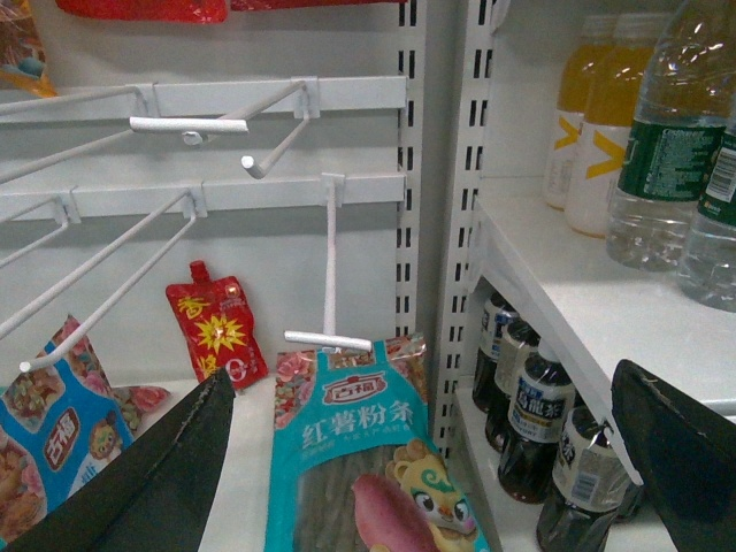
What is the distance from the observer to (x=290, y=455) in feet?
1.57

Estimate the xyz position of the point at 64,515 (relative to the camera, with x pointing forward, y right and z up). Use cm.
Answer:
(6.2, -4.3, -3.1)

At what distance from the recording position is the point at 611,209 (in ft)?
1.26

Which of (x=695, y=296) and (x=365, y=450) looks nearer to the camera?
(x=695, y=296)

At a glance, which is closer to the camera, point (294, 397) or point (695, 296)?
point (695, 296)

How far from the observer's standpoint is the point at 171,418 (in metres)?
0.08

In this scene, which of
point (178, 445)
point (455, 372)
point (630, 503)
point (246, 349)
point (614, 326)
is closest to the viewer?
point (178, 445)

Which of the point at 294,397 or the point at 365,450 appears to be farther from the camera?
the point at 294,397

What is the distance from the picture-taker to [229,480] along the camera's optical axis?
18.92 inches

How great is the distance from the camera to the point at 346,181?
0.49 m

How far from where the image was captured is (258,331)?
0.59m

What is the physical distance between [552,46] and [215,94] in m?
0.34

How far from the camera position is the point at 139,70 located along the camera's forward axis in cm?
42.4

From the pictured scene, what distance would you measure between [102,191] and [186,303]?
0.15 m

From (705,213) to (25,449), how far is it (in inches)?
18.66

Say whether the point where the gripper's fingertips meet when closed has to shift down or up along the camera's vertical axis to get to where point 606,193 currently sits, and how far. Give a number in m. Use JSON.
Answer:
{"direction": "up", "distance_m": 0.105}

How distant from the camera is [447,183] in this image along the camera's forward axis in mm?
551

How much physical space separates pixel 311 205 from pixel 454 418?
1.272 feet

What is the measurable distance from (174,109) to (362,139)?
184 mm

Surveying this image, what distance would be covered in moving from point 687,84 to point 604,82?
8.3 centimetres

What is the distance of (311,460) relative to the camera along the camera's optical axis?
464 millimetres

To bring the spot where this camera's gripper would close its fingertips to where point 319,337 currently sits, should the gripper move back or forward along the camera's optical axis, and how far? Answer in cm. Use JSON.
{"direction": "forward", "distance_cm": 11.9}

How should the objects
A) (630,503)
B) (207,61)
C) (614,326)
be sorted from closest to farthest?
(614,326)
(207,61)
(630,503)

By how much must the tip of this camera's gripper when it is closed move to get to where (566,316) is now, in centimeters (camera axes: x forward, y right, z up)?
(22.1, 12.1, 0.2)

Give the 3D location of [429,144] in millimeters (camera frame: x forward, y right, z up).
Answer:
(529, 56, 164)

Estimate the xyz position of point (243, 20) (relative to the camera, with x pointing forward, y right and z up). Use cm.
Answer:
(41.6, -12.4, 24.3)

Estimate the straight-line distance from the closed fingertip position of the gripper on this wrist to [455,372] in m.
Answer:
0.60
